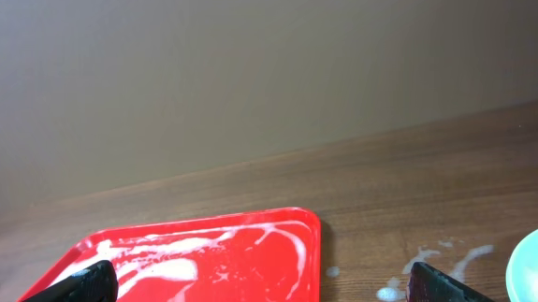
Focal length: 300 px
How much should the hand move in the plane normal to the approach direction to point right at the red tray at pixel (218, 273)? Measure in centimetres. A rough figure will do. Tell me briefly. It's 5 cm left and 20 cm down.
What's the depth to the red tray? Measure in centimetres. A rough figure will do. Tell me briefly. 37 cm, roughly.
